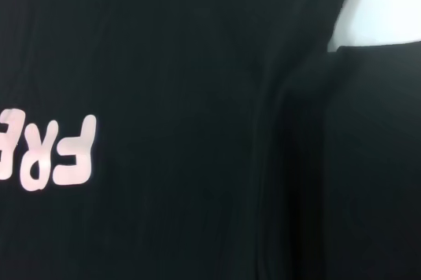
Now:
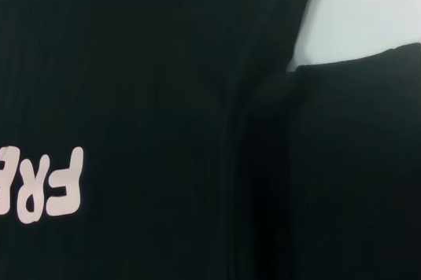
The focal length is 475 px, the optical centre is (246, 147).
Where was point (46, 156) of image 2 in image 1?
[54, 122]
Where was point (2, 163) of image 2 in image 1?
[5, 125]
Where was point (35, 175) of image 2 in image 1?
[42, 141]
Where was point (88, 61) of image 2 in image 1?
[105, 26]
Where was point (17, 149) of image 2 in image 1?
[22, 113]
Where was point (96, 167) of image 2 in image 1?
[110, 137]
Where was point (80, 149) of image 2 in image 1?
[93, 117]
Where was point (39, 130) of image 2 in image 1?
[48, 94]
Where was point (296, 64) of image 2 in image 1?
[337, 44]
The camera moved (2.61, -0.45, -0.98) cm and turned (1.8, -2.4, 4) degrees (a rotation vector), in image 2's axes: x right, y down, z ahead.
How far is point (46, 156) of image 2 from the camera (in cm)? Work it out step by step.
In image 1: (54, 122)
Lens distortion: small
With the camera's turn undone = (54, 122) rotated by (-1.8, 2.4, -4) degrees = (76, 150)
Shift in x = 76 − 46 = 30 px
Pixels from centre = 76 − 246 = -170 px
Depth = (focal length × move right − pixels from centre × move ahead) / shift = (475 × 2.61 − (-170) × (-0.98)) / 30 = (1239.75 − 166.6) / 30 = 1073.15 / 30 = 35.8 cm
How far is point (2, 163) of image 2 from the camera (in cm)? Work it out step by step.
In image 1: (5, 125)
Lens distortion: small
With the camera's turn undone = (5, 125) rotated by (-1.8, 2.4, -4) degrees = (29, 156)
Shift in x = 29 − 2 = 27 px
Pixels from centre = 29 − 246 = -217 px
Depth = (focal length × move right − pixels from centre × move ahead) / shift = (475 × 2.61 − (-217) × (-0.98)) / 27 = (1239.75 − 212.66) / 27 = 1027.09 / 27 = 38.0 cm
